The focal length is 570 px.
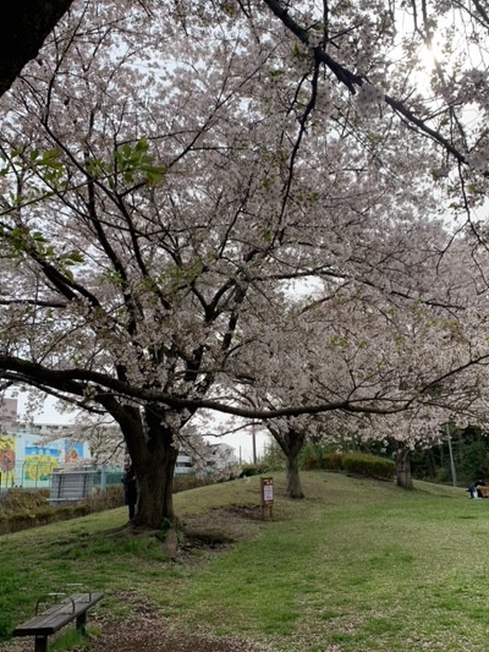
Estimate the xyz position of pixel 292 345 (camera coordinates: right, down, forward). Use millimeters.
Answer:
(761, 311, 8899)

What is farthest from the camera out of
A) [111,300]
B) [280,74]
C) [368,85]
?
[111,300]

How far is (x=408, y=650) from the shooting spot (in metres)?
4.49

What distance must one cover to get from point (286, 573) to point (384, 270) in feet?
14.8

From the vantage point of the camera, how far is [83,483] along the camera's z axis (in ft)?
71.0

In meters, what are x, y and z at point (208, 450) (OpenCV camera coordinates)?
(-0.75, 2.61, 11.78)

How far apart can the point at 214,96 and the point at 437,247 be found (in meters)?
3.78

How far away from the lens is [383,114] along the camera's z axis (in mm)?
3296

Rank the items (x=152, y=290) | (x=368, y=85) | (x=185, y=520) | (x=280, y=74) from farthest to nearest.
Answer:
(x=185, y=520)
(x=152, y=290)
(x=280, y=74)
(x=368, y=85)

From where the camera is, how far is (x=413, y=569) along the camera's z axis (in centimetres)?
770

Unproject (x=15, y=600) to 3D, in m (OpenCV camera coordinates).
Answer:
(-2.67, 3.20, 6.58)

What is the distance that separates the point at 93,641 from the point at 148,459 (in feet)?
17.5

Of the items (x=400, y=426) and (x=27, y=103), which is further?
(x=400, y=426)

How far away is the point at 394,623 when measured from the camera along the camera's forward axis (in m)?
5.24

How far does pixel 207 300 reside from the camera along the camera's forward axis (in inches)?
396

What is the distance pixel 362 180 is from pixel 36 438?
85.4 feet

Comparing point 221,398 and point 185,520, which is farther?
point 185,520

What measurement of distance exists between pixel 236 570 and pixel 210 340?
11.6 feet

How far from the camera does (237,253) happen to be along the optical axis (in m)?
8.14

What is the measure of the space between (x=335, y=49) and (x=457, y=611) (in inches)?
205

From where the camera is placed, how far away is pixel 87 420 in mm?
14236

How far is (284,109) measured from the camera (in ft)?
13.3

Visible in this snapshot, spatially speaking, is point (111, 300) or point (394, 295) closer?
point (394, 295)
